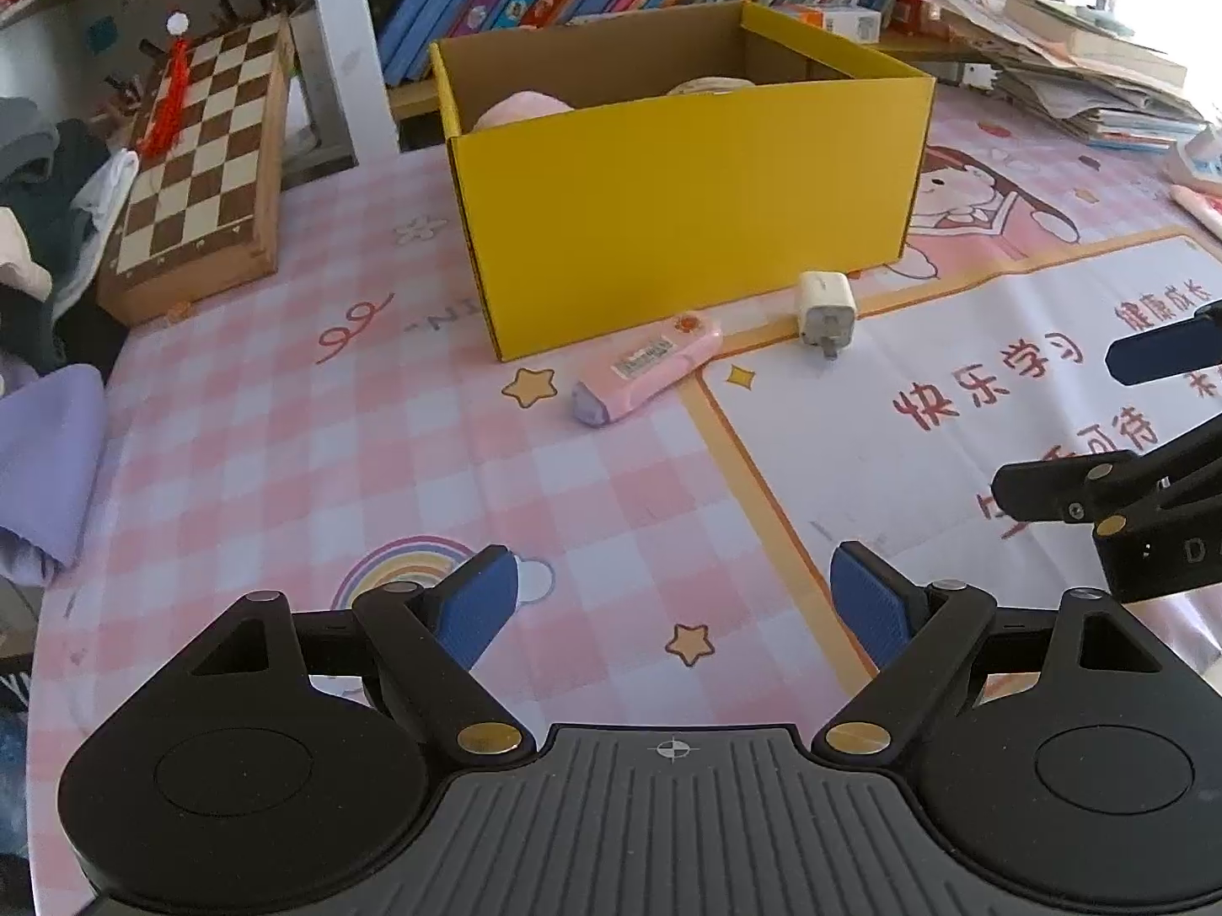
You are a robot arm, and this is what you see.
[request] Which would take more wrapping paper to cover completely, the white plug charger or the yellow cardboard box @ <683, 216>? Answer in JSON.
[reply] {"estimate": "the yellow cardboard box"}
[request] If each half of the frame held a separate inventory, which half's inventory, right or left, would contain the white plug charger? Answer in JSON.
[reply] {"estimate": "right"}
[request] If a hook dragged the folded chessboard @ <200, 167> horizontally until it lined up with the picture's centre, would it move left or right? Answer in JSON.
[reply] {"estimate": "right"}
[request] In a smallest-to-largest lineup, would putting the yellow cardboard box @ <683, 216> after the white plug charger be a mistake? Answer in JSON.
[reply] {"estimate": "no"}
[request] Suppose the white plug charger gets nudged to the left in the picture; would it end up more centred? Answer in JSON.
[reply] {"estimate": "yes"}
